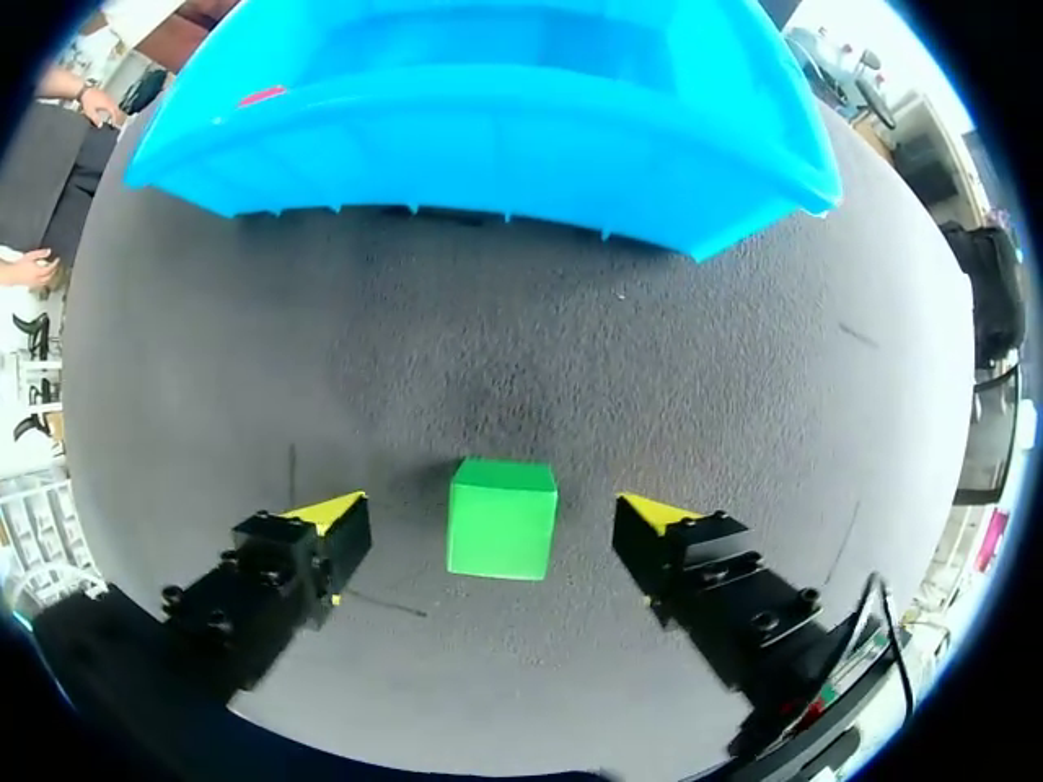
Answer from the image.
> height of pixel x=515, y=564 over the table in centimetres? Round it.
Pixel x=515, y=564 is 3 centimetres above the table.
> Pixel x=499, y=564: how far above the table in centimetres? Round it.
Measured up from the table, pixel x=499, y=564 is at 3 centimetres.
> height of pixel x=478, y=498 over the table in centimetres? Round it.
Pixel x=478, y=498 is 3 centimetres above the table.
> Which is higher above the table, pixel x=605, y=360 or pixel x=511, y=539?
The one that's higher is pixel x=511, y=539.
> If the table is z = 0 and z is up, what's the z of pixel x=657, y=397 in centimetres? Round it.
Pixel x=657, y=397 is 0 centimetres above the table.
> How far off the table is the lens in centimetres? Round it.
The camera is 12 centimetres above the table.
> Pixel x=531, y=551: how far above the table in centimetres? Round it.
Measured up from the table, pixel x=531, y=551 is at 3 centimetres.
